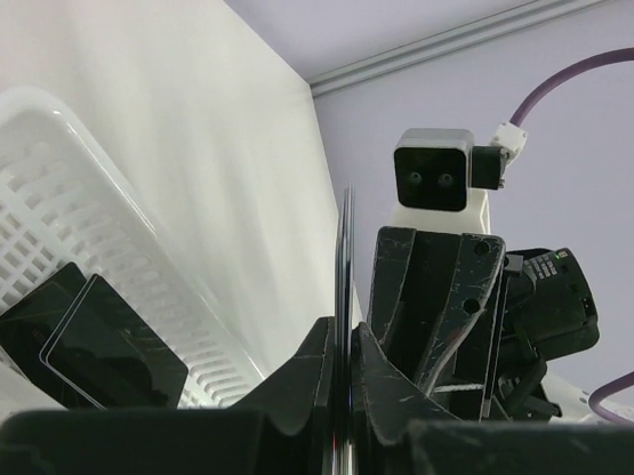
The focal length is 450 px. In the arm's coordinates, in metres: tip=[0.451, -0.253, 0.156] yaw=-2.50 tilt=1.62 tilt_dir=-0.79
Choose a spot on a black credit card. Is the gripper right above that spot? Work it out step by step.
Black credit card: at (105, 351)
Going straight down, the gripper lands at: (37, 408)
Error right in the picture ≈ 0.011 m
Error up in the picture ≈ 0.037 m
Picture right, in the arm's axes = (cos(yaw), sin(yaw)) = (cos(-2.50), sin(-2.50)) = (-0.801, -0.598)
Picture up, in the arm's axes = (-sin(yaw), cos(yaw)) = (0.598, -0.801)
Move = error right × picture right + error up × picture up = 0.011 × (-0.801, -0.598) + 0.037 × (0.598, -0.801) = (0.013, -0.036) m
Target = tip + move = (0.451, -0.253) + (0.013, -0.036) = (0.464, -0.289) m
Length of the move = √(0.013² + (-0.036)²) = 0.038 m
Lined up (within 0.02 m)? 0.038 ≥ 0.02, so no
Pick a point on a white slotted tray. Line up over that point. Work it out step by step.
White slotted tray: at (51, 204)
Going straight down, the gripper lands at: (37, 408)
Error right in the picture ≈ -0.052 m, ignoring height (the point only appears right of the landing spot because of the viewpoint)
Error up in the picture ≈ 0.075 m
Picture right, in the arm's axes = (cos(yaw), sin(yaw)) = (cos(-2.50), sin(-2.50)) = (-0.801, -0.598)
Picture up, in the arm's axes = (-sin(yaw), cos(yaw)) = (0.598, -0.801)
Move = error right × picture right + error up × picture up = -0.052 × (-0.801, -0.598) + 0.075 × (0.598, -0.801) = (0.087, -0.029) m
Target = tip + move = (0.451, -0.253) + (0.087, -0.029) = (0.538, -0.282) m
Length of the move = √(0.087² + (-0.029)²) = 0.092 m
Lined up before the move (within 0.02 m)? 0.092 ≥ 0.02, so no
